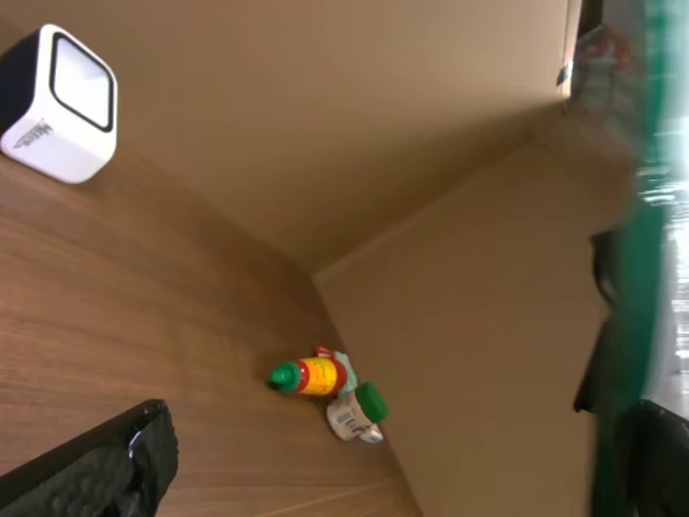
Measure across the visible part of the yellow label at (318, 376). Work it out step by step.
True size: about 5.2 cm
Opposite edges: (318, 358), (318, 394)
Size in the image = 394 - 358 = 36 px
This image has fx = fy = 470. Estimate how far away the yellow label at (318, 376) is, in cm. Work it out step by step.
Distance = focal length * true size / size in the image = 470 * 5.2 / 36 = 67.9 cm
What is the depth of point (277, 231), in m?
0.949
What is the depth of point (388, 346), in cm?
105.6
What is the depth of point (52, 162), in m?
0.443
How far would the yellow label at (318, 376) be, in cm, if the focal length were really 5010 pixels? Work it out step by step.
Distance = focal length * true size / size in the image = 5010 * 5.2 / 36 = 723.7 cm
